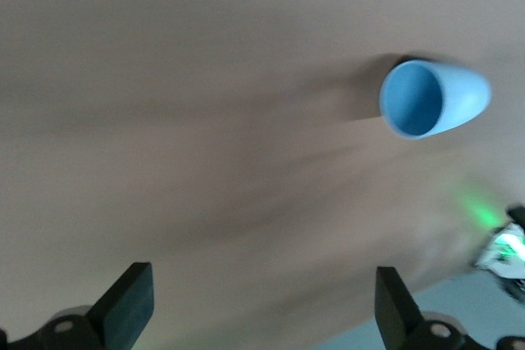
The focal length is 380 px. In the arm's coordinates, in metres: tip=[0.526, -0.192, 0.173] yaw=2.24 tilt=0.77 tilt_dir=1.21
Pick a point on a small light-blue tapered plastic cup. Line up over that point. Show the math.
Small light-blue tapered plastic cup: pixel (427, 98)
Going straight down, the gripper lands at: (164, 83)
Error right in the picture ≈ 0.264 m
Error up in the picture ≈ -0.085 m
Picture right, in the arm's axes = (cos(yaw), sin(yaw)) = (cos(2.24), sin(2.24)) = (-0.620, 0.784)
Picture up, in the arm's axes = (-sin(yaw), cos(yaw)) = (-0.784, -0.620)
Move = error right × picture right + error up × picture up = 0.264 × (-0.620, 0.784) + (-0.085) × (-0.784, -0.620) = (-0.097, 0.260) m
New position = tip + move = (0.526, -0.192) + (-0.097, 0.260) = (0.429, 0.068) m
Length of the move = √((-0.097)² + 0.260²) = 0.278 m
Lined up already (within 0.02 m)? 0.278 ≥ 0.02, so no
